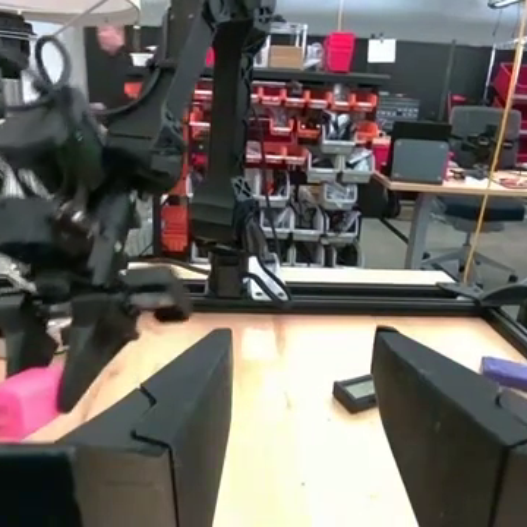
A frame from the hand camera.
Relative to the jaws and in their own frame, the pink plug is 15 cm to the left, 12 cm down and 14 cm forward.
